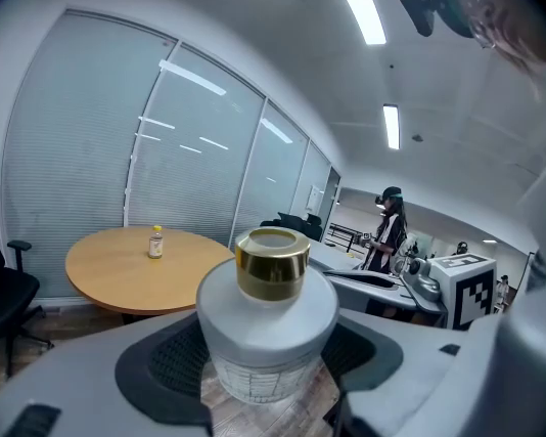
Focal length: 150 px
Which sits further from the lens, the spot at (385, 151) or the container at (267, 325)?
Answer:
the spot at (385, 151)
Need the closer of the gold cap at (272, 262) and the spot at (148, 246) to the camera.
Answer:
the gold cap at (272, 262)
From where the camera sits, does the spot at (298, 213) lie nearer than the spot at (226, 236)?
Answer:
no
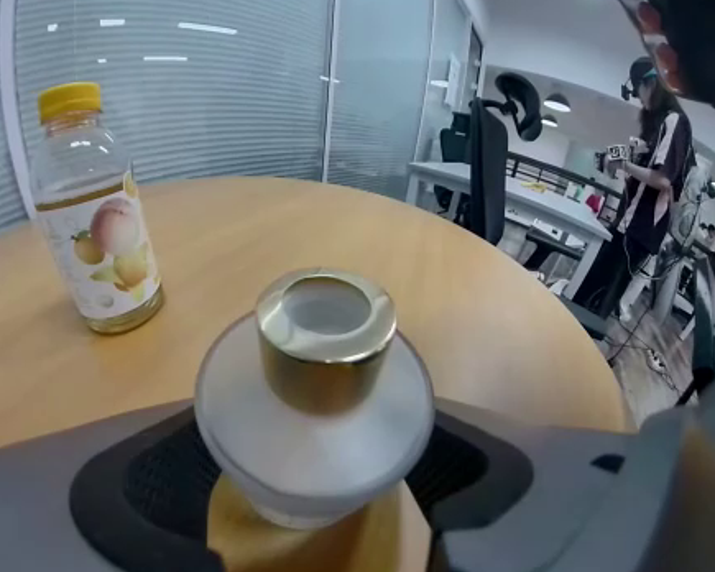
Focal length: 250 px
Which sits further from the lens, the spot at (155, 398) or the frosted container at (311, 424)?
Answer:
the spot at (155, 398)
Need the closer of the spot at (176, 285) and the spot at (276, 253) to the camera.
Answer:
the spot at (176, 285)
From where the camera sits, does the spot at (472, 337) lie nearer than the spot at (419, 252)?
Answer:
yes
